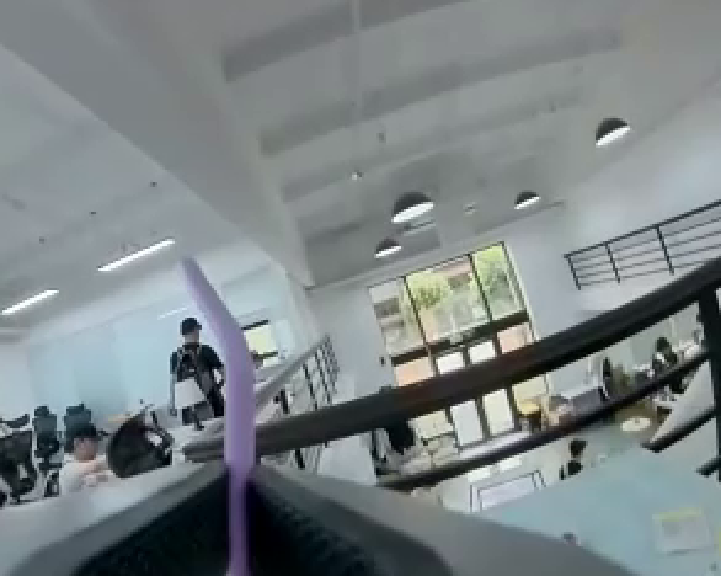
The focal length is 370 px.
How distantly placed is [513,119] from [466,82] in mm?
1619

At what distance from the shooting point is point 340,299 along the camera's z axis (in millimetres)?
6944

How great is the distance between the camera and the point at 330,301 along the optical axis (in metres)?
6.907

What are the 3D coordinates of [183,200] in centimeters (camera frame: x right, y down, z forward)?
(-238.0, -123.0, 461.6)

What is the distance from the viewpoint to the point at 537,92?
520.8cm

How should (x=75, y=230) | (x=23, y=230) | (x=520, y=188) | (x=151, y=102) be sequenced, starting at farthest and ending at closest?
(x=520, y=188)
(x=75, y=230)
(x=23, y=230)
(x=151, y=102)

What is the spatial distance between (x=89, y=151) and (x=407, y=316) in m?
5.726

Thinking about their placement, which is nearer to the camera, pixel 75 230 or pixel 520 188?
pixel 75 230

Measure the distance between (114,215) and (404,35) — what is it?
4156mm

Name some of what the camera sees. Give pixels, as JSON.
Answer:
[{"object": "thin purple plastic straw", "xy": [237, 471]}]

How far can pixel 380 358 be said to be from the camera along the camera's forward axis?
6.851 m

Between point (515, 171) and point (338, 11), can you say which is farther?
point (515, 171)

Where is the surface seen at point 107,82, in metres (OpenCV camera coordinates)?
(-0.756, -0.669, 0.896)

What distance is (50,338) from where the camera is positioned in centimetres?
459.8

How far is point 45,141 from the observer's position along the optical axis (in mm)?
2450

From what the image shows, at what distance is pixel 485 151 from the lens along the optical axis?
6.409m

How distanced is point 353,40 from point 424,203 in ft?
5.974

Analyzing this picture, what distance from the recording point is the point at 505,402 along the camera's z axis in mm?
7803
